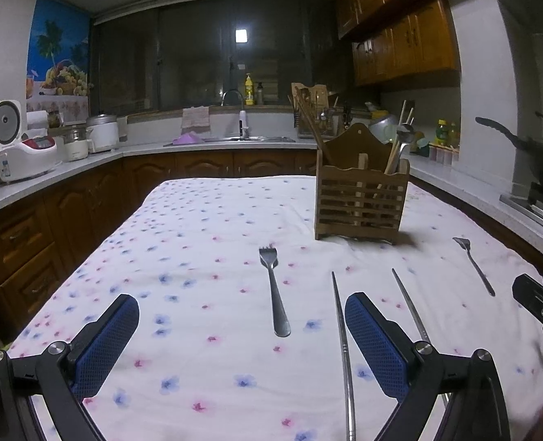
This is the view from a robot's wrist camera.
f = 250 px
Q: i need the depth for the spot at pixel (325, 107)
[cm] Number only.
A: 169.4
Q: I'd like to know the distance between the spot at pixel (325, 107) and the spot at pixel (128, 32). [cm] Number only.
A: 191.6
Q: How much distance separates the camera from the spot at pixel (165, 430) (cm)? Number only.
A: 11.4
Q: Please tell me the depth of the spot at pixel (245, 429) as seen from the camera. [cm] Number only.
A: 12.4
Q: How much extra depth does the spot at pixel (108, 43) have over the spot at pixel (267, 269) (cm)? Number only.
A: 125.2
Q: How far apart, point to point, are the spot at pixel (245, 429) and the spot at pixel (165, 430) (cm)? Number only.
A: 5.4
